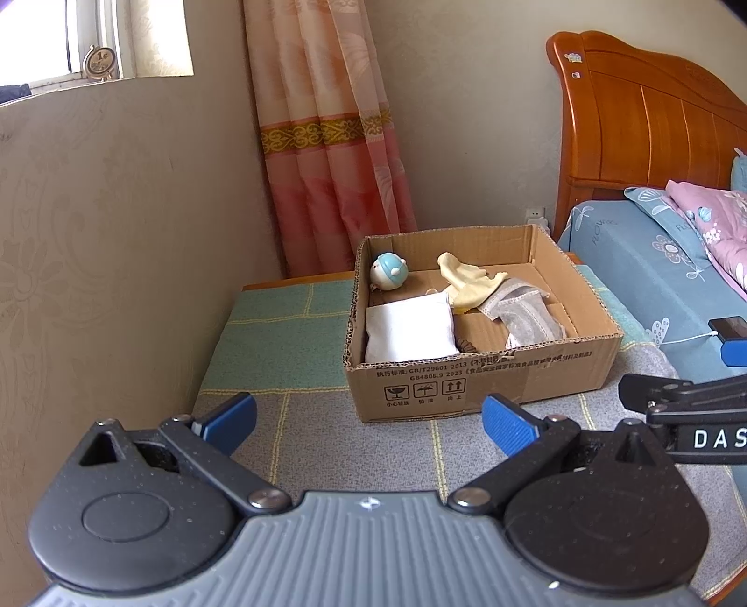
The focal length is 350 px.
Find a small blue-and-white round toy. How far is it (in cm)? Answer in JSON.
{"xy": [387, 272], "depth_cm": 43.4}
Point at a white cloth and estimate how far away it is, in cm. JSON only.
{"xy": [416, 327], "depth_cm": 36.7}
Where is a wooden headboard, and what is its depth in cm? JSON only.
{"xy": [613, 110], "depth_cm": 81.4}
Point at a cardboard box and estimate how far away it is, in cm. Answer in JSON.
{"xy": [447, 386], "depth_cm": 28.5}
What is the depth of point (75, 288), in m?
0.211
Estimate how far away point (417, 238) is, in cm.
47.0
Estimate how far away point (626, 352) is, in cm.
32.9
